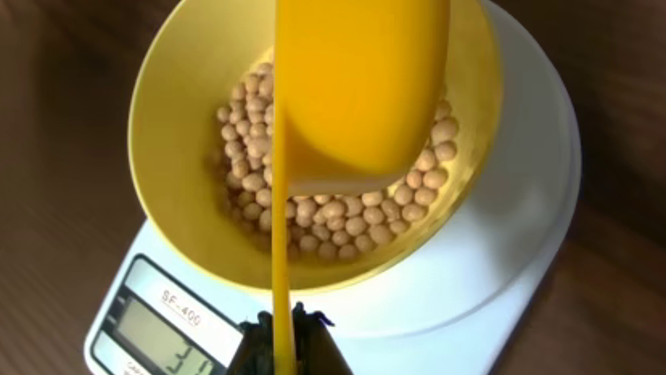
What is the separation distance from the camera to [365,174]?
10.4 cm

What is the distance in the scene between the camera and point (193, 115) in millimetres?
194

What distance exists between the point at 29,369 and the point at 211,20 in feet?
0.679

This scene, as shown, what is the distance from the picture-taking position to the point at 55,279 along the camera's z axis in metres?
0.267

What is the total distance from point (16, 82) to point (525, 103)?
0.978 feet

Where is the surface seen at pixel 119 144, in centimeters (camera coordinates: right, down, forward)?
(-11.8, -2.4, 27.7)

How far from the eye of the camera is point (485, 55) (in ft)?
0.483

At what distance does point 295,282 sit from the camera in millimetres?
154

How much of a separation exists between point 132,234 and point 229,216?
0.102m

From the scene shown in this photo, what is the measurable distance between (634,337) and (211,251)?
15.0 cm

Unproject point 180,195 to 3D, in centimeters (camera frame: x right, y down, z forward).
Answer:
(-5.3, 0.3, 17.6)

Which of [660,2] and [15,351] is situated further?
[15,351]

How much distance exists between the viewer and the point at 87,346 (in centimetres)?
23.4

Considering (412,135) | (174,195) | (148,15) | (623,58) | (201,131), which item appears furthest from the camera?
(148,15)

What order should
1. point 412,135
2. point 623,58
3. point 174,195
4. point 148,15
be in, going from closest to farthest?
point 412,135, point 174,195, point 623,58, point 148,15

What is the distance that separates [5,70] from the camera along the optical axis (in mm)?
317

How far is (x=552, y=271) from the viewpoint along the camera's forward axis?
0.679 feet

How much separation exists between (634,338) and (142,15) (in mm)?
284

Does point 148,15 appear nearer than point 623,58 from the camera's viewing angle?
No

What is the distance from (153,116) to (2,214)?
0.576 ft

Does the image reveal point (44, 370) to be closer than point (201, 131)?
No

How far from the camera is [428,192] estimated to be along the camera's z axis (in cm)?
17.9

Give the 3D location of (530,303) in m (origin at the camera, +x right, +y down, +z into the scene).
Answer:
(0.073, 0.043, 0.206)
